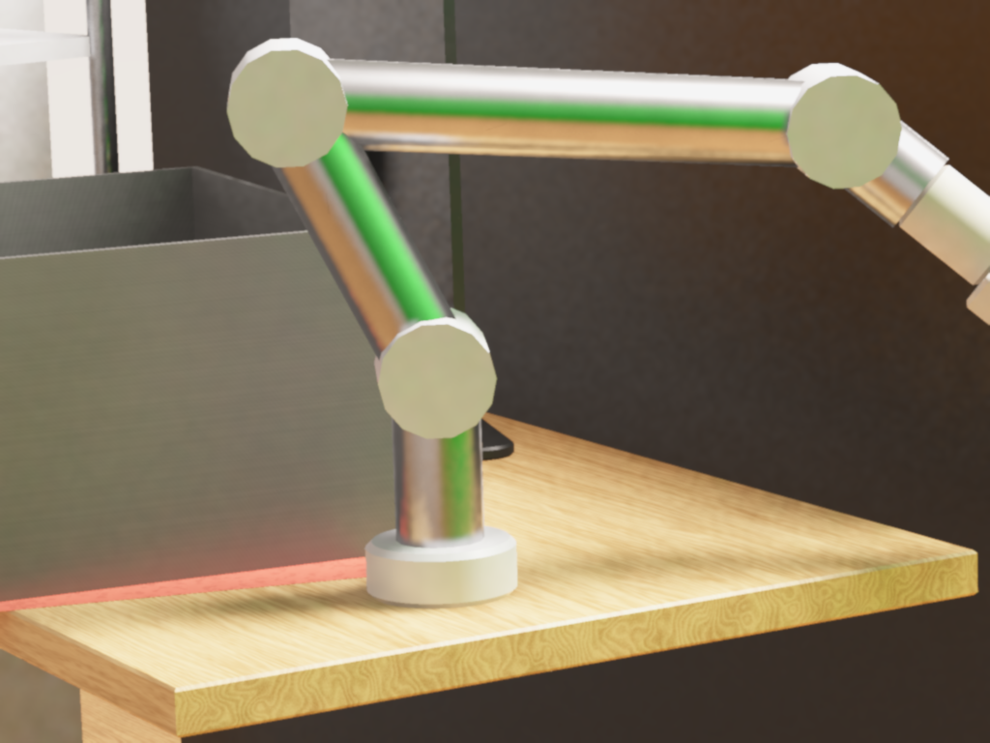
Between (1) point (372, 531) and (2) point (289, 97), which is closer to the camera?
(2) point (289, 97)

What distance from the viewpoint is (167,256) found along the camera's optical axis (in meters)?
2.382

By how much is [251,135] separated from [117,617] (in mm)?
315

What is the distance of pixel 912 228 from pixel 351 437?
39.3 centimetres

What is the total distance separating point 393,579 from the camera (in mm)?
2320

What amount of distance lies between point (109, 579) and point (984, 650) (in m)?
0.651

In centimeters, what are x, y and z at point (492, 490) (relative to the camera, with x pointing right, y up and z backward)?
(-0.2, -8.6, -266.6)

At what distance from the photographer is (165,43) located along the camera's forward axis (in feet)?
12.196

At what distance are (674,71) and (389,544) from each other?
0.698 m

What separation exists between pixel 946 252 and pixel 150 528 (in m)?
0.542

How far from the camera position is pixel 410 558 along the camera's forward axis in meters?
2.313

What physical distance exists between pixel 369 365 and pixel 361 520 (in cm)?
10.3

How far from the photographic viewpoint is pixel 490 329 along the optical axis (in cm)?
321.4

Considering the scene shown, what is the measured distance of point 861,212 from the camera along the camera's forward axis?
8.917 ft

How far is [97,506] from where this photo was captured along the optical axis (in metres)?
2.389

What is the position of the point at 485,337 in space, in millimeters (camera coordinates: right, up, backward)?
(-8, 30, -3223)

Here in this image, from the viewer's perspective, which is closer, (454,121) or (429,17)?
(454,121)

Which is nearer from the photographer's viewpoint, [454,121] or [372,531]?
[454,121]

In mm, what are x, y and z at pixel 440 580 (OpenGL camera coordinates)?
(-34, -130, -2310)

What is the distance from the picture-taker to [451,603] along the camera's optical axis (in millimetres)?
2313

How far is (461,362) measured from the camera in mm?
2296
